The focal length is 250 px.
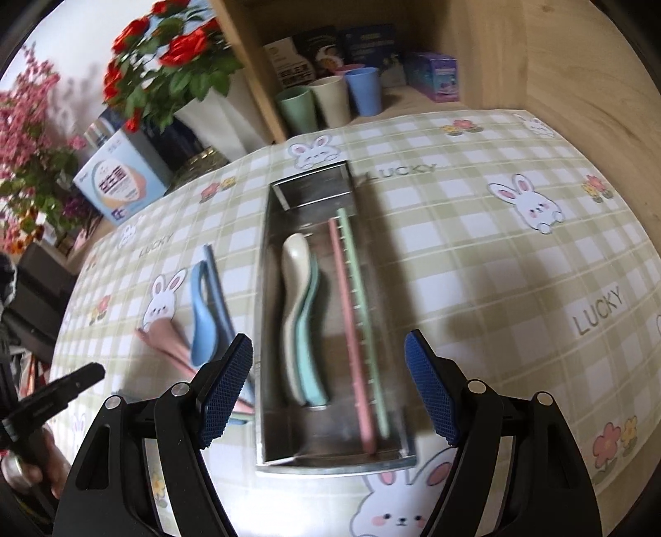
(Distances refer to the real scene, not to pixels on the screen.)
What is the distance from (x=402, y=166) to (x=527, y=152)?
21.2 centimetres

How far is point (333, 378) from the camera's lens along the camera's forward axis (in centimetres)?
18.3

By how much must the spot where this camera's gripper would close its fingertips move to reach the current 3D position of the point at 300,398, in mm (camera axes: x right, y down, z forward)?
(-19, 52, 37)

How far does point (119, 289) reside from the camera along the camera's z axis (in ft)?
1.139

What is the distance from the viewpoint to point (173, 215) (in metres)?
0.414

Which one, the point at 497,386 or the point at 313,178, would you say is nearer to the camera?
the point at 497,386

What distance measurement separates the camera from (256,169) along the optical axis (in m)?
0.403

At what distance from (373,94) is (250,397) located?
21.65 inches

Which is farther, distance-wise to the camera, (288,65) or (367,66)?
(367,66)

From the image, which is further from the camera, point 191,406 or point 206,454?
point 206,454

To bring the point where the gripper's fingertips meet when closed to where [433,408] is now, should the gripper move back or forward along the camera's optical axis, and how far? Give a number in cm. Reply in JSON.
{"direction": "back", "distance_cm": 5.3}

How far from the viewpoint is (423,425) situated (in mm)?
144

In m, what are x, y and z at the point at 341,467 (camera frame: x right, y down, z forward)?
(0.009, 0.107, 0.111)

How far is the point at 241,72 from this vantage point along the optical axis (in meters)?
0.307

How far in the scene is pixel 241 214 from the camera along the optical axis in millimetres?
335

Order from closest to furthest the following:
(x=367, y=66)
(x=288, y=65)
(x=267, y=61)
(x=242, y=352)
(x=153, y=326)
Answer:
(x=242, y=352)
(x=153, y=326)
(x=267, y=61)
(x=288, y=65)
(x=367, y=66)

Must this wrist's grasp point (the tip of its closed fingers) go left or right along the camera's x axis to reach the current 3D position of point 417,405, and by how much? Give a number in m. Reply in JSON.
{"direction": "right", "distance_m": 0.063}

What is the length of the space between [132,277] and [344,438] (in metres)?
0.416

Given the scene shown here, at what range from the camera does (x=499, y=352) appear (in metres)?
0.153

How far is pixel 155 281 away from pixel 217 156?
1.392 feet

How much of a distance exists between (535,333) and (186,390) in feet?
0.749

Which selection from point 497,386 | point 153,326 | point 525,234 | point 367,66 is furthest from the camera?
point 367,66

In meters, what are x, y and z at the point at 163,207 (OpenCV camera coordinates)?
(-0.349, -0.145, 0.457)

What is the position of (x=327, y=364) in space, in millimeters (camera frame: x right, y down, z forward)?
(1, 70, 190)

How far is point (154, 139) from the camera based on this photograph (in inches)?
20.57

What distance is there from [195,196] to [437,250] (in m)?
0.428

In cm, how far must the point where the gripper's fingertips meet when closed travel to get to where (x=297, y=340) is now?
5.9
